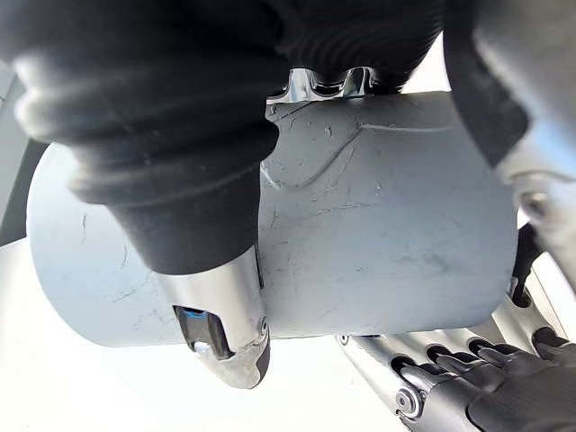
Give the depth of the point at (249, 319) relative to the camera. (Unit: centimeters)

7 cm.

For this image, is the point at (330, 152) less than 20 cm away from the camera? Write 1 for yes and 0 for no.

1

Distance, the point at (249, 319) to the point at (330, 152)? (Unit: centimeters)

5 cm.

